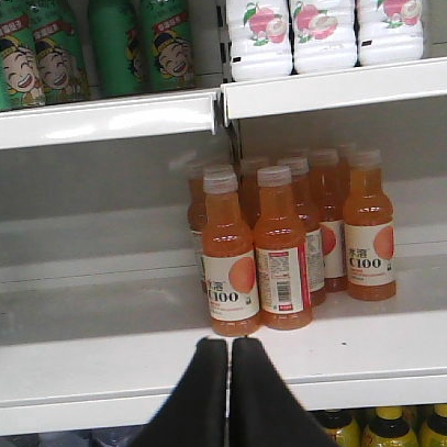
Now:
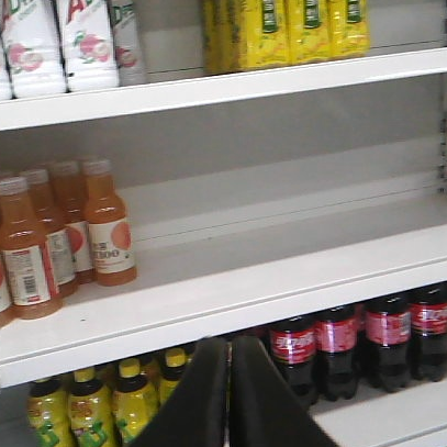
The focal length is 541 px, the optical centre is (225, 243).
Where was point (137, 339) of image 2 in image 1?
[415, 382]
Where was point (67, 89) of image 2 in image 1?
[357, 62]
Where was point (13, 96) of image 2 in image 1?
[294, 70]
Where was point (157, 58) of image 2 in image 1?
out of view
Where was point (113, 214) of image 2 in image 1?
[378, 216]
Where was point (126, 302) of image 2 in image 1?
[391, 326]
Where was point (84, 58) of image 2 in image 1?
[387, 22]
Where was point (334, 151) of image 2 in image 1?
out of view
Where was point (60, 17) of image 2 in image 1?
out of view
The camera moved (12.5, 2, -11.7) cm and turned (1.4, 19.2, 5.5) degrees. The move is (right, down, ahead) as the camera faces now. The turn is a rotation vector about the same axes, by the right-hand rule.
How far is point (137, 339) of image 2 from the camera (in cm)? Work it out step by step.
In image 1: (415, 382)
Lens distortion: small
Without the rotation = (415, 382) rotated by (-1.4, -19.2, -5.5) degrees = (239, 378)
Parallax in x = 239 - 137 = 102 px
Pixels from centre = 239 - 225 = 14 px
Depth = (focal length · move right - pixels from centre · move ahead) / parallax = (541 · 12.5 - 14 · (-11.7)) / 102 = (6762.5 - (-163.8)) / 102 = 6926.3 / 102 = 67.9 cm
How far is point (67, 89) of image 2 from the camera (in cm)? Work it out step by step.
In image 1: (357, 62)
Lens distortion: small
Without the rotation = (357, 62) rotated by (-1.4, -19.2, -5.5) degrees = (156, 77)
Parallax in x = 156 - 67 = 89 px
Pixels from centre = 156 - 225 = -69 px
Depth = (focal length · move right - pixels from centre · move ahead) / parallax = (541 · 12.5 - (-69) · (-11.7)) / 89 = (6762.5 - 807.3) / 89 = 5955.2 / 89 = 66.9 cm
